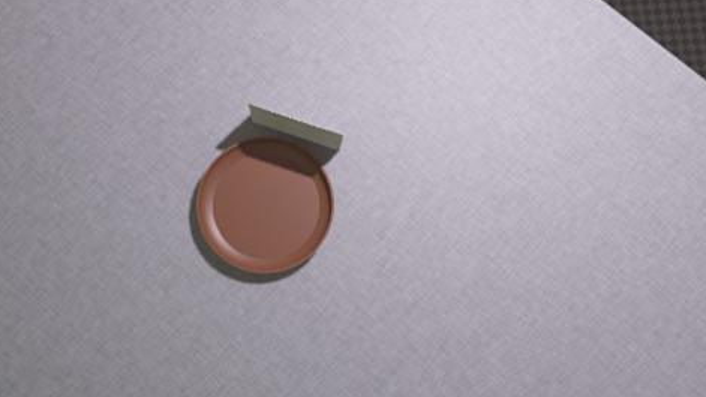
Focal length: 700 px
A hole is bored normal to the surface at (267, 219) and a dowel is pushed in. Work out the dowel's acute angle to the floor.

90 deg

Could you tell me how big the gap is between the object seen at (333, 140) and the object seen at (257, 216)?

0.4 inches

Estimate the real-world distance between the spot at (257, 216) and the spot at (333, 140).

4.5 inches

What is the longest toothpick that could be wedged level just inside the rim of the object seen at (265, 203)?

5.5 inches

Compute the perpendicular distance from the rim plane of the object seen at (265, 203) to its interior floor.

0.5 inches

